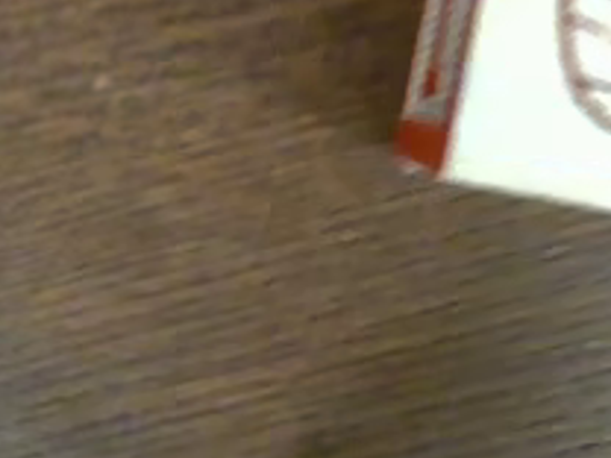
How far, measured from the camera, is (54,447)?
0.339 ft

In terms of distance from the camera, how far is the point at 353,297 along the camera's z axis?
0.336 ft

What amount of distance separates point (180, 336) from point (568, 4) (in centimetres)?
5.4

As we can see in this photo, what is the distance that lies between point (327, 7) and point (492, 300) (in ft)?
0.115

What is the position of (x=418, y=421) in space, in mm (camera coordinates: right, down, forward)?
(12, 21, 104)

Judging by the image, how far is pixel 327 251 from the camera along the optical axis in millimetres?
102

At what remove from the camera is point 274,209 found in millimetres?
101

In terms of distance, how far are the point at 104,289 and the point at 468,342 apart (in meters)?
0.040

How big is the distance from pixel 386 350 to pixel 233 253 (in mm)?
20

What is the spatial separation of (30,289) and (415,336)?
42 millimetres

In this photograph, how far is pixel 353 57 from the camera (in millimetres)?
100

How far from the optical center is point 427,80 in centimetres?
8.5

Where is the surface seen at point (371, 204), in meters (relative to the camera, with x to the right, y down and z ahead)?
(0.007, -0.002, 0.101)

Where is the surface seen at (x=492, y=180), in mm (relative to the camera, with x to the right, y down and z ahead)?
(13, -3, 70)

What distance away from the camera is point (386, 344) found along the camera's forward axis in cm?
10.3

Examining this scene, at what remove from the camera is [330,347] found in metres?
0.103

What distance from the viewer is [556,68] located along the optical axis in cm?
6.9
